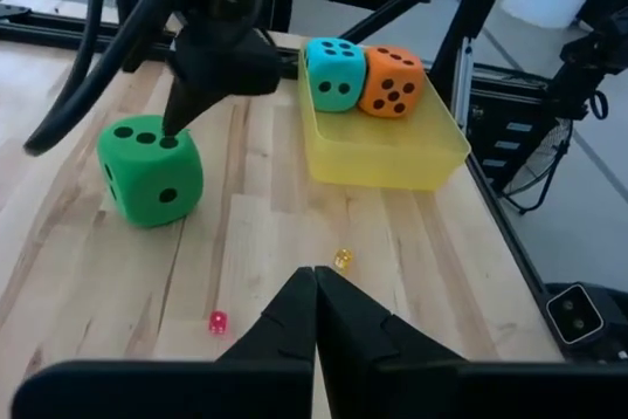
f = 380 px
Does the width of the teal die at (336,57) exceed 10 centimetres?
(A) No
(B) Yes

(A)

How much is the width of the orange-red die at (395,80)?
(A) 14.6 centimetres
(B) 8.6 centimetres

(B)

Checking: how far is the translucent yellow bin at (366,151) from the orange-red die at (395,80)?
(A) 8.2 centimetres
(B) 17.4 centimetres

(B)

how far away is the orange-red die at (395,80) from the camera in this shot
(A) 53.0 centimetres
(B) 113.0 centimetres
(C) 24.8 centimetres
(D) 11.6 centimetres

(A)

